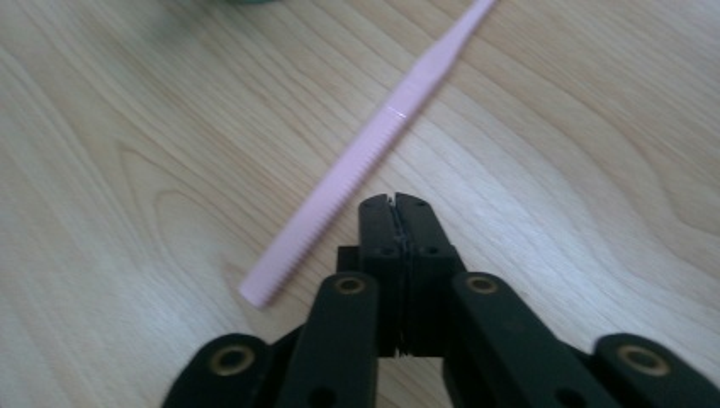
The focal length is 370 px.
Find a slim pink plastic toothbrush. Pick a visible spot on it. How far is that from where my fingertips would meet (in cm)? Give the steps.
Where the fingertips would meet: pixel (388, 225), depth: about 11.2 cm
Slim pink plastic toothbrush: pixel (292, 242), depth: about 13.3 cm
Forward = object depth - fingertip depth = 13.3 - 11.2 = 2.1 cm
Right of the fingertips: about -3.3 cm
Down from the fingertips: about 0.7 cm
Distance = sqrt(forward^2 + right^2 + down^2) = sqrt(2.1^2 + (-3.3)^2 + 0.7^2) = 4.0 cm
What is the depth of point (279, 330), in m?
0.134
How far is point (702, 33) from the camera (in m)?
0.134
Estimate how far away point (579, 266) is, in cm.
12.5
